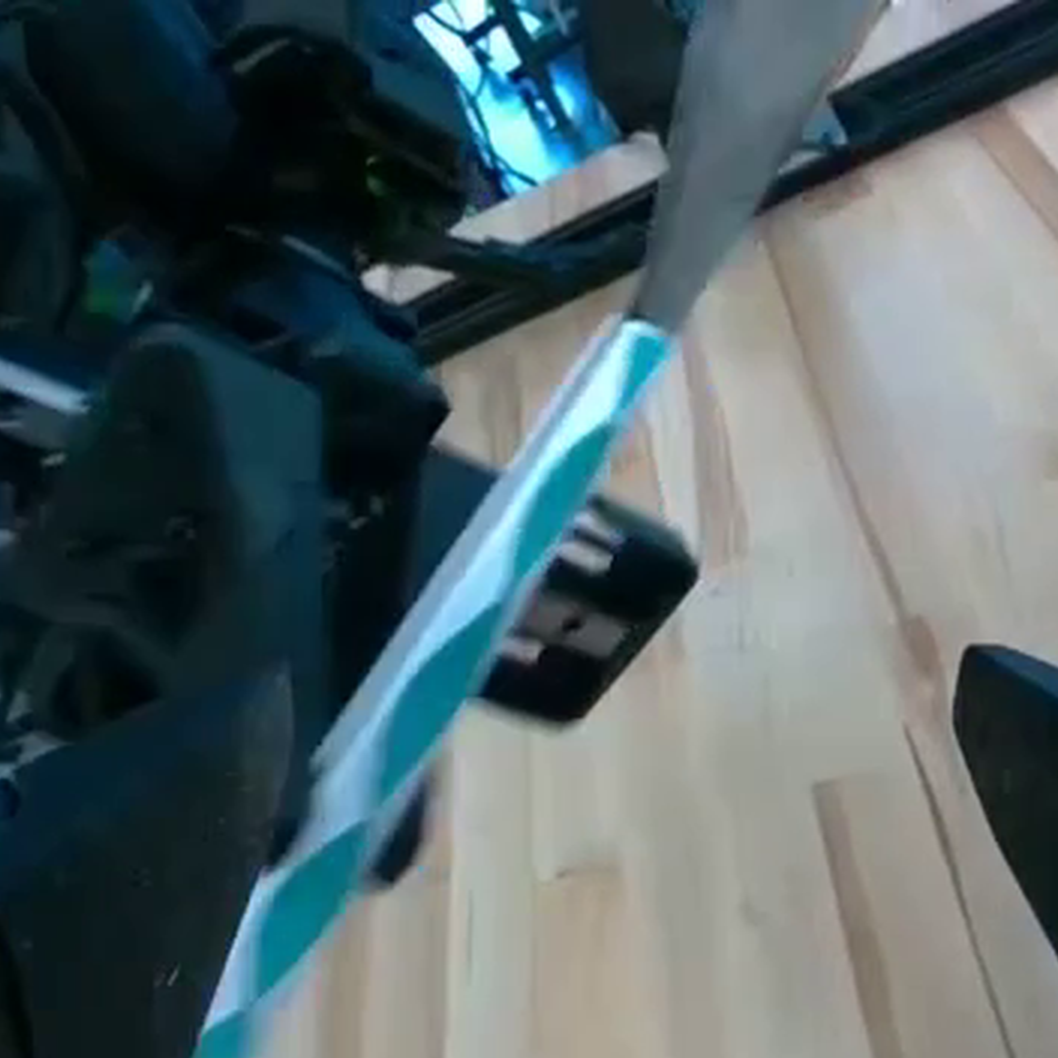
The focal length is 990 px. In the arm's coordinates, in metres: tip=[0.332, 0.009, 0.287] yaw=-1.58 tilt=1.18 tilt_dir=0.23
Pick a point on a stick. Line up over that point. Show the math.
Stick: pixel (500, 572)
Spot straight below the gripper: below the image
Error right in the image ≈ -0.010 m
Error up in the image ≈ 0.011 m
Image right, in the arm's axes = (cos(yaw), sin(yaw)) = (cos(-1.58), sin(-1.58)) = (-0.009, -1.000)
Image up, in the arm's axes = (-sin(yaw), cos(yaw)) = (1.000, -0.009)
Move = error right · image right + error up · image up = -0.010 · (-0.009, -1.000) + 0.011 · (1.000, -0.009) = (0.011, 0.010) m
Goal = tip + move = (0.332, 0.009) + (0.011, 0.010) = (0.343, 0.019) m
Distance to move = √(0.011² + 0.010²) = 0.015 m
Lined up before the move (within 0.02 m)? 0.015 < 0.02, so yes
